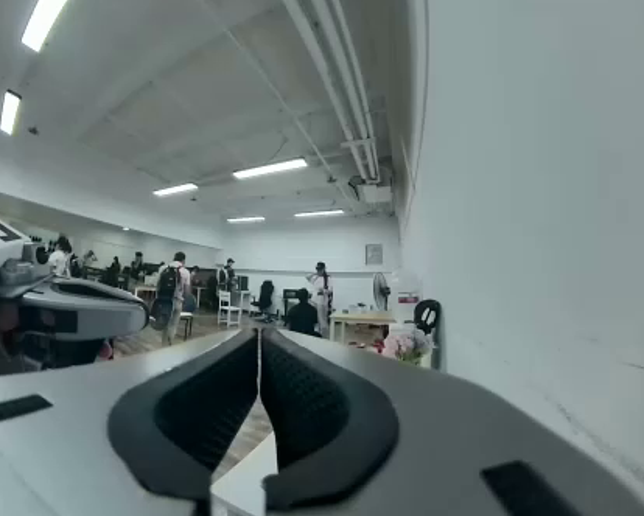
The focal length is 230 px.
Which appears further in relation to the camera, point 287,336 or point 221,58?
point 221,58

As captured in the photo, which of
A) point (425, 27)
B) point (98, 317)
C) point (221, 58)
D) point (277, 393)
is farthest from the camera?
point (221, 58)

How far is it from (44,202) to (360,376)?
5.317 meters

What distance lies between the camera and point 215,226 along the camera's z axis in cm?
533.8

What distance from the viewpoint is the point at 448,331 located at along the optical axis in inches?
44.40

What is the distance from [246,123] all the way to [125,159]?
296.8 cm

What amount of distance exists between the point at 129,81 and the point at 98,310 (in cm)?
368.2

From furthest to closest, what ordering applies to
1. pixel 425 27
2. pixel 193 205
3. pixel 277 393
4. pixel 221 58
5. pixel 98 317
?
pixel 193 205
pixel 221 58
pixel 425 27
pixel 98 317
pixel 277 393

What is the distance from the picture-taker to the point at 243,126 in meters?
3.137

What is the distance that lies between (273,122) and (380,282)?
3878mm

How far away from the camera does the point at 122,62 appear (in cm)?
155.8

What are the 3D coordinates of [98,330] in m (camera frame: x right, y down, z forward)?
(-0.164, 0.064, 0.128)

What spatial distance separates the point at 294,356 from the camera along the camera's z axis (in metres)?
0.087

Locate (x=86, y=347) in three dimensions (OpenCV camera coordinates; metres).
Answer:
(-0.185, 0.085, 0.130)

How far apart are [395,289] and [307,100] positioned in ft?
8.327

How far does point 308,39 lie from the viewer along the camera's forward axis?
1.214 metres

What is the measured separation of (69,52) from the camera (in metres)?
1.066

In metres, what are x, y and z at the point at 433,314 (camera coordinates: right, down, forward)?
(0.683, 0.353, 1.449)

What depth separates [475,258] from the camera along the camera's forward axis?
755 millimetres

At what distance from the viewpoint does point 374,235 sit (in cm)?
583.7

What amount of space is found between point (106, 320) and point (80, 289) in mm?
55

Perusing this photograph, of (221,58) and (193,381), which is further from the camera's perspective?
(221,58)
